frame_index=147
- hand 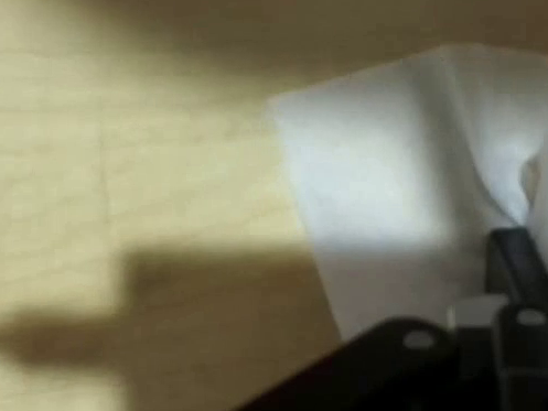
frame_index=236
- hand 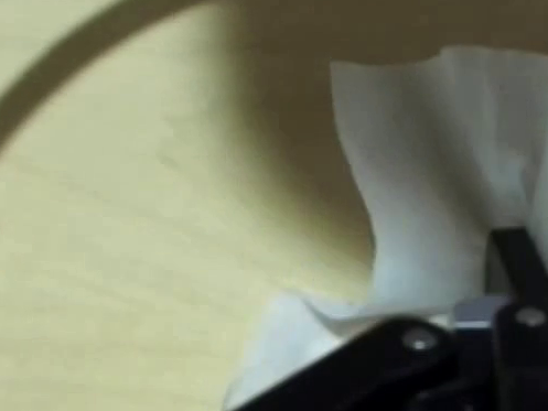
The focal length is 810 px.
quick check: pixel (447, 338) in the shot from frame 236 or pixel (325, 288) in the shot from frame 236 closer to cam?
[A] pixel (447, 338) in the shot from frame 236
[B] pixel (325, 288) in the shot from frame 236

A

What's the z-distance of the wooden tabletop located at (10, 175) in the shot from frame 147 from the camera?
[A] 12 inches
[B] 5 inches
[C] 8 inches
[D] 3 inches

C

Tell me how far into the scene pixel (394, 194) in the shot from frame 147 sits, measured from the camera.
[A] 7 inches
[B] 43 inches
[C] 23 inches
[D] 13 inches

A

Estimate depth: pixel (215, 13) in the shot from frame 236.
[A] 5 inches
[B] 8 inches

B

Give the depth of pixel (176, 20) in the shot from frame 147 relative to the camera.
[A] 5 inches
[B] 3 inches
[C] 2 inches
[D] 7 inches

D

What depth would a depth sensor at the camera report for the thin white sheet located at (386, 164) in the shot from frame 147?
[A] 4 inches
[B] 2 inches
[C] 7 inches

C

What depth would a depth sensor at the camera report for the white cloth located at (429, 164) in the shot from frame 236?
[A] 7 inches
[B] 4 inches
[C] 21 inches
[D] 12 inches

A

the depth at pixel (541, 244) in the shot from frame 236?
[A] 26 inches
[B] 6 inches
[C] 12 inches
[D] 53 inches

B

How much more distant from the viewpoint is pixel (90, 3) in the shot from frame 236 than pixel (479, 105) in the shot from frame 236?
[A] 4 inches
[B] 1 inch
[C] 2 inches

C

